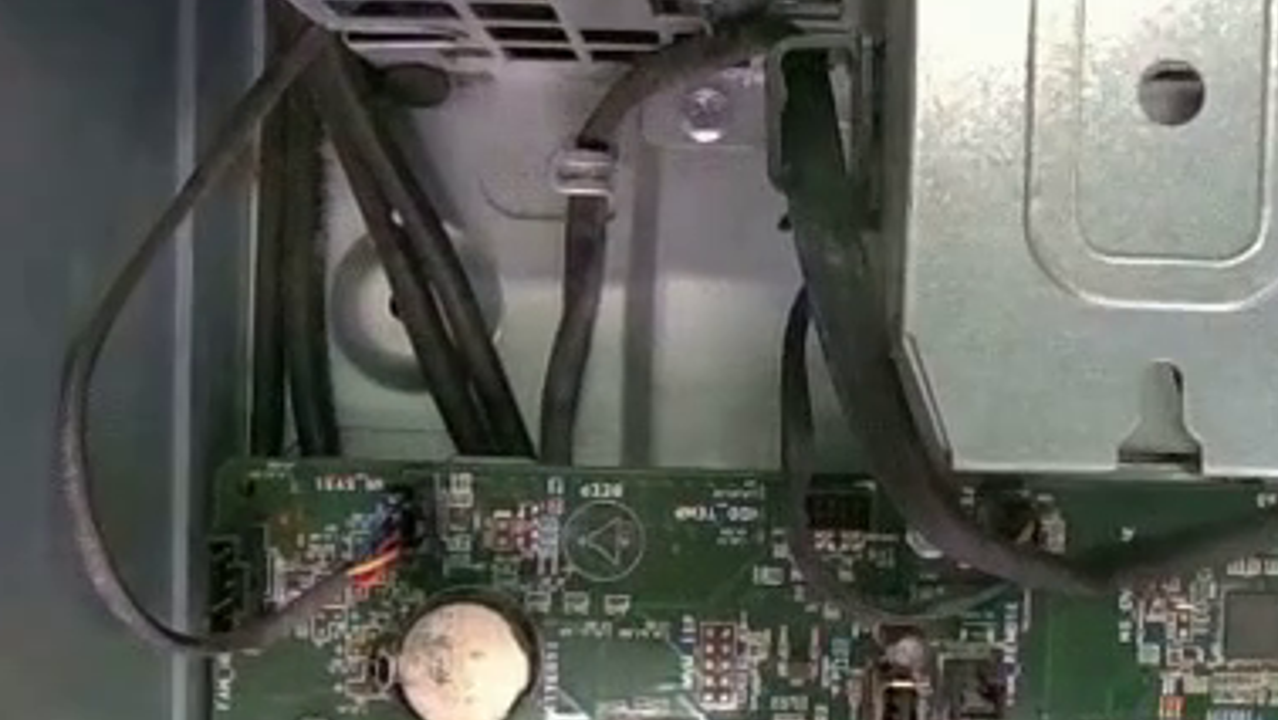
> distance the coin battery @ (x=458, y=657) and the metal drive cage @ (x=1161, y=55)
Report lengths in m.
Close to 0.135 m.
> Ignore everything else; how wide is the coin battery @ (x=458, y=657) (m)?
Roughly 0.021 m.
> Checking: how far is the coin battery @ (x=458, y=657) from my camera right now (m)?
Looks like 0.202 m.
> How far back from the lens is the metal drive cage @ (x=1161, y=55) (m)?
Looks like 0.125 m.
